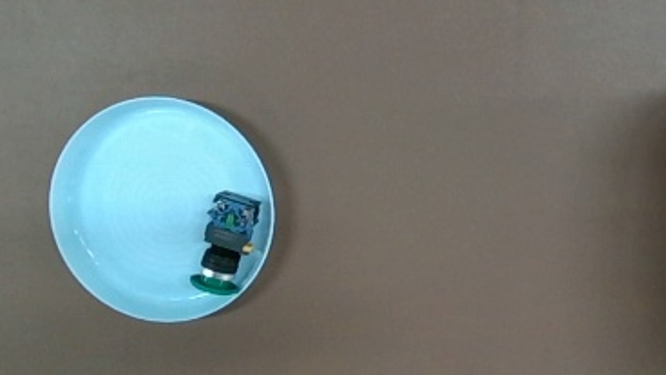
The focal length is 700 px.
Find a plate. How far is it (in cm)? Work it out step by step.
Location: (140, 174)
Opposite edges: (49, 210), (272, 210)
Size in the image = 272 - 49 = 223 px
Physical size ≈ 18.2 cm
Depth = focal length * physical size / size in the image = 700 * 18.2 / 223 = 57.1 cm
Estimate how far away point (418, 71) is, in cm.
55.6
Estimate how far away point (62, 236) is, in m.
0.57
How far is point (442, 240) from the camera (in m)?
0.57
